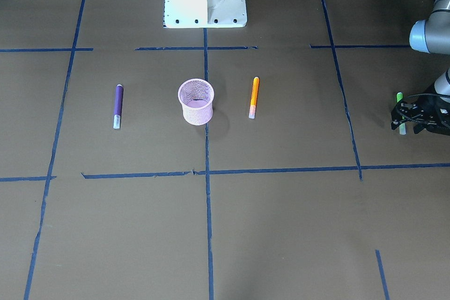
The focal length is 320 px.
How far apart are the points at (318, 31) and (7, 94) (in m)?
0.947
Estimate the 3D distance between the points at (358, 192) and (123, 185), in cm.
59.9
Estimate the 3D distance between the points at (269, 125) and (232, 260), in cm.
36.7
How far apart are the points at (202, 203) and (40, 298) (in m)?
0.403
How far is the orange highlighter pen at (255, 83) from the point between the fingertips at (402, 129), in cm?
42.9
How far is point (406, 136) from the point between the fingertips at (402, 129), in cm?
2.5
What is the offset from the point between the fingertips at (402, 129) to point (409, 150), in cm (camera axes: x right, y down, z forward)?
1.5, 5.7, -0.8
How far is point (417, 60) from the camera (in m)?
1.016
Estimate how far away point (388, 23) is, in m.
1.075
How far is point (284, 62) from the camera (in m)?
0.992
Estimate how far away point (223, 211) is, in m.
0.796
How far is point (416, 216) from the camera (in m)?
0.813
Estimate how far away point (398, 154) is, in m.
0.883
